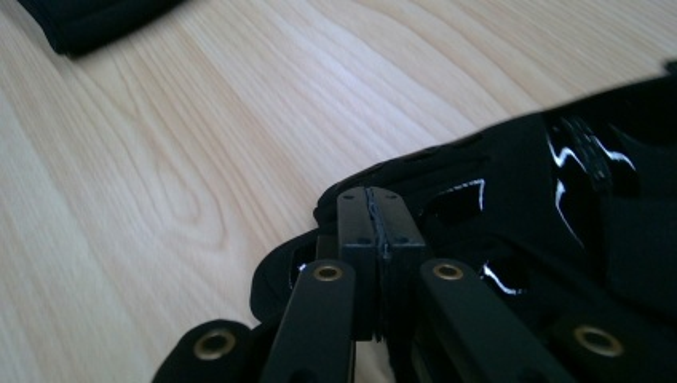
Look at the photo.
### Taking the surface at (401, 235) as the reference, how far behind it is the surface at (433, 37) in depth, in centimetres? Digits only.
7.4

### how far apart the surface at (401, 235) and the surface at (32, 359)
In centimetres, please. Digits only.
12.1

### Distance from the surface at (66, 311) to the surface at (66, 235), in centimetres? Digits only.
2.7

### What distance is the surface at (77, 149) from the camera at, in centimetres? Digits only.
13.6

